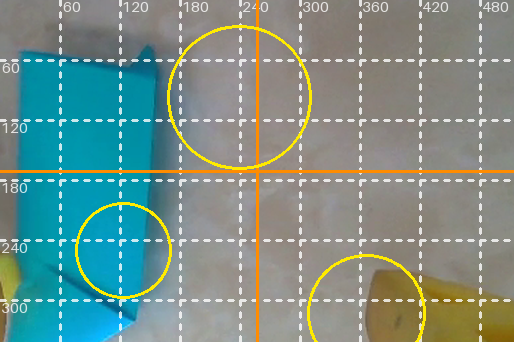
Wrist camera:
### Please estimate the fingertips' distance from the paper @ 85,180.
Approximately 141 millimeters.

